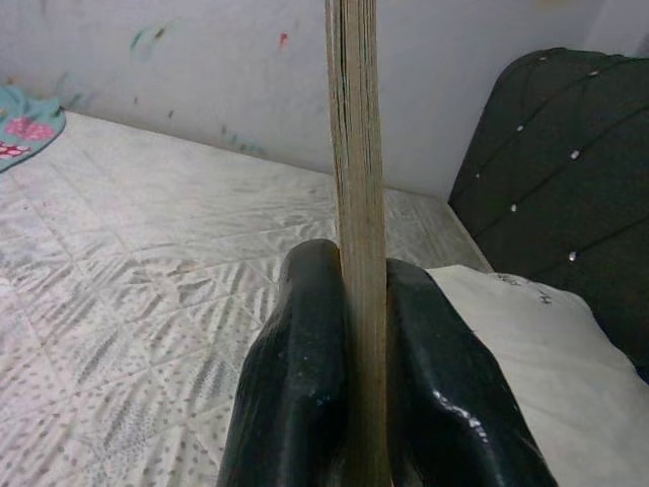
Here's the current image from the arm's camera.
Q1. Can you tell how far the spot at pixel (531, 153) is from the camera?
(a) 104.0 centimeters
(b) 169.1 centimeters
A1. a

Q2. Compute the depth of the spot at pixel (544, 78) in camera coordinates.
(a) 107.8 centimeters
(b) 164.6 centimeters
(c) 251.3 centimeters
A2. a

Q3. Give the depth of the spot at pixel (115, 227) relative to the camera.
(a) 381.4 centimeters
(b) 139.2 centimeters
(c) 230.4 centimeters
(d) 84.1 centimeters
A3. d

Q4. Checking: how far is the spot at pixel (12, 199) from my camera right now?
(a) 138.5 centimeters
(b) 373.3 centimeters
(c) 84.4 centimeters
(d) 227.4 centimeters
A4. c

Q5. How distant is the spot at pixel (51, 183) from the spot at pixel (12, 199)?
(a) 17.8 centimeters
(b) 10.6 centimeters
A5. b

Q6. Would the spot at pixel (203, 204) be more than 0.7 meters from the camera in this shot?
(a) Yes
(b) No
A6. a

